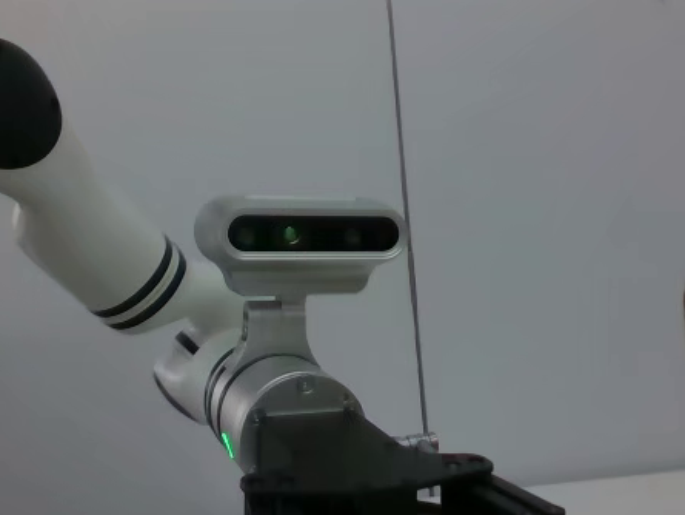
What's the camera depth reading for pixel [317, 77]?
Around 78.7 cm.
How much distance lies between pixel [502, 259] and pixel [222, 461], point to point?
Around 29.5 cm.
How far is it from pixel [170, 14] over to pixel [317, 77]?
Around 13.2 cm.
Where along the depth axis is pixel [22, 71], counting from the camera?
Around 40.6 cm.
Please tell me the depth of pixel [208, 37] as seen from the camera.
Around 78.0 cm.
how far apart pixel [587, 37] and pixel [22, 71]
Around 53.7 cm.
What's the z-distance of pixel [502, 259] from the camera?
Around 80.5 cm.
